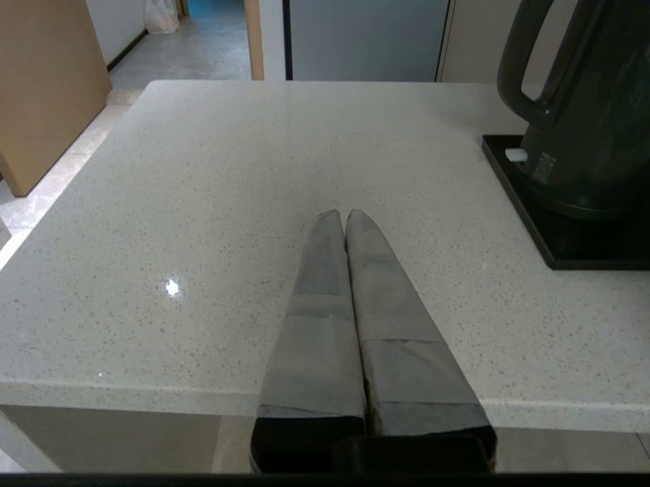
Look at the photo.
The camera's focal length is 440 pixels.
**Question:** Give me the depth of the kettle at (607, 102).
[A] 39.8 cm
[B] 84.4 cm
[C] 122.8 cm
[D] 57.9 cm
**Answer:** A

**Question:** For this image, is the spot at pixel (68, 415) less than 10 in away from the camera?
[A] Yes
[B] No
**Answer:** B

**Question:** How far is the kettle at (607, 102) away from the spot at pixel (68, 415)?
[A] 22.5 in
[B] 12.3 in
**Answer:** A

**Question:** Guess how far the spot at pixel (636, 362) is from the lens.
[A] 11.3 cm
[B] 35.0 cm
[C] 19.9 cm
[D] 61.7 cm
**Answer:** B

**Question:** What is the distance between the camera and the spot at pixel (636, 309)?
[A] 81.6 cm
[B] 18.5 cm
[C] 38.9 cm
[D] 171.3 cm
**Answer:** C

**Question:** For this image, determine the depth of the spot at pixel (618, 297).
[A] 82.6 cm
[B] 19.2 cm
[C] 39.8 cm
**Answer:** C

